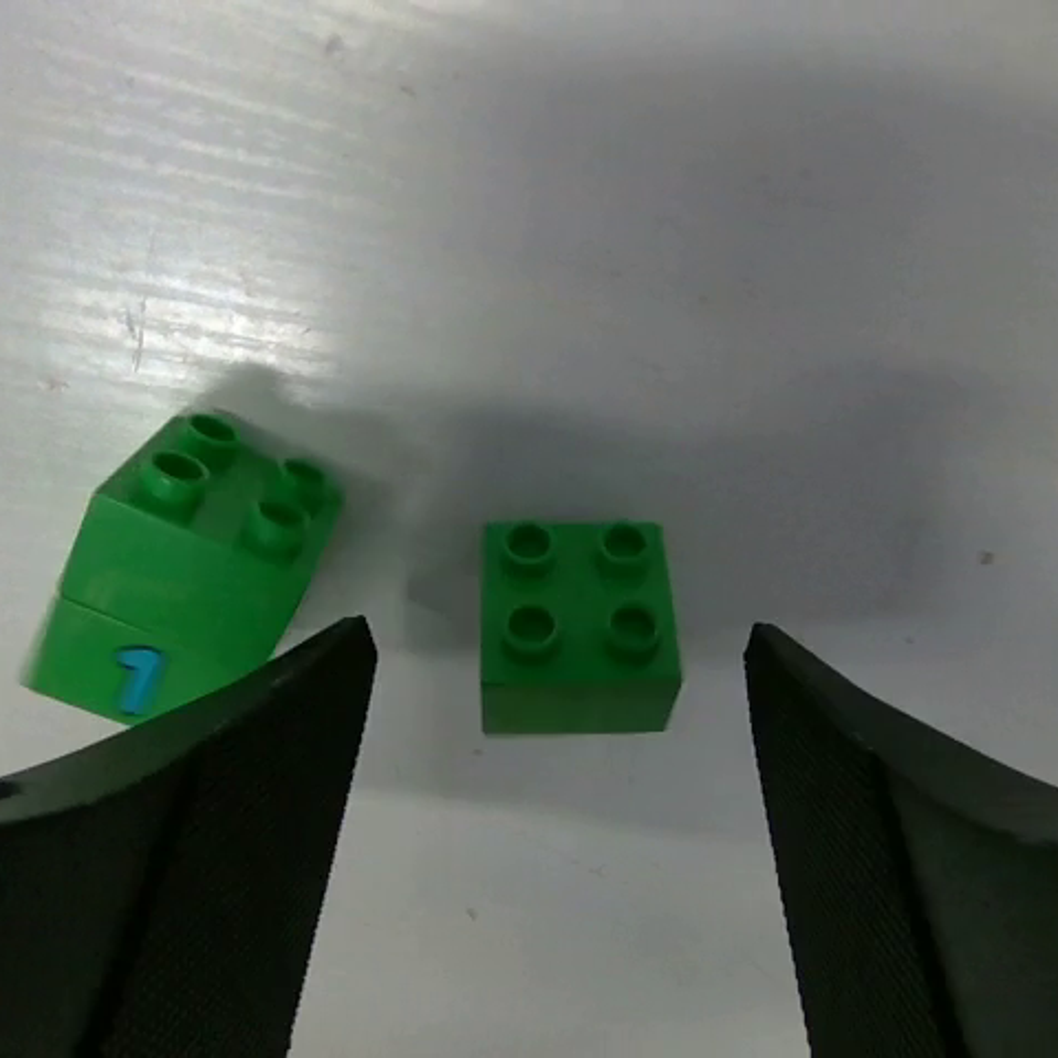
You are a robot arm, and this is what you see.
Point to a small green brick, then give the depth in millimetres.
(580,624), 137 millimetres
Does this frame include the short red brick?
No
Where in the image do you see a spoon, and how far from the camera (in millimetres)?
This image doesn't seem to have a spoon in it.
